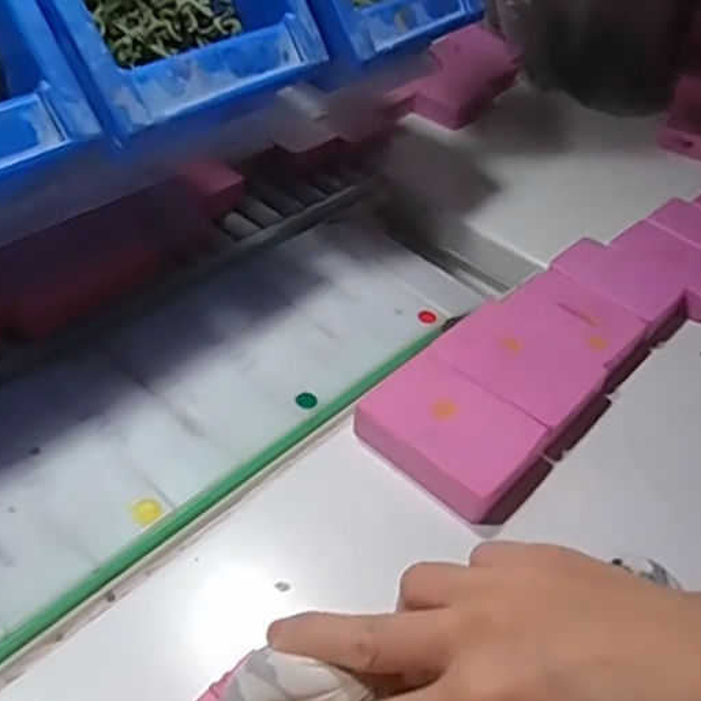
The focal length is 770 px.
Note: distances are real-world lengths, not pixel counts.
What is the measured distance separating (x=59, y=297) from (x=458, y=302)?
22.5 centimetres

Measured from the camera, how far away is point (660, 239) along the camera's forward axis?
19.70 inches

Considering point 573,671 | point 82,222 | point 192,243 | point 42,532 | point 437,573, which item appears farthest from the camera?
point 192,243

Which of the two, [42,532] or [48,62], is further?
[42,532]

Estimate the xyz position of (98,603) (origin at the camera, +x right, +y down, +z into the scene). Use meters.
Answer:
(-0.101, 0.101, 0.317)

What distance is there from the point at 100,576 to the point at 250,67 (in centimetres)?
22.9

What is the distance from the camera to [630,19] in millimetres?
650

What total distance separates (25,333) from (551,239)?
33.0 centimetres

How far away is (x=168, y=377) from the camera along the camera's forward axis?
391 millimetres

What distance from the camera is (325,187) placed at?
1.794ft

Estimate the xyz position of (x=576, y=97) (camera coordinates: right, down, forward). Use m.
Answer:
(0.203, -0.228, 0.684)

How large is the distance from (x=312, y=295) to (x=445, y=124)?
257mm

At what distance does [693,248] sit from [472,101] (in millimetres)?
240

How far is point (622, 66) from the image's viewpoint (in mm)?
665

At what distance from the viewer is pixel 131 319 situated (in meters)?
0.42

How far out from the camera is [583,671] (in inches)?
7.99

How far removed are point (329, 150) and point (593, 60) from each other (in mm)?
275

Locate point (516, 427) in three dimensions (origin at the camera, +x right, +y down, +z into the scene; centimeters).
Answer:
(8.0, 3.7, 37.3)

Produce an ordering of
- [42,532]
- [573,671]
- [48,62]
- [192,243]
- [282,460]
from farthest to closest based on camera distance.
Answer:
[192,243] > [282,460] > [42,532] > [48,62] > [573,671]

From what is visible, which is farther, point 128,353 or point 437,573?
point 128,353

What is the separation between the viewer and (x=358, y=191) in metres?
0.55

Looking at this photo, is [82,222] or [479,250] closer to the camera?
[82,222]

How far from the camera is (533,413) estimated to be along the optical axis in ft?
1.25
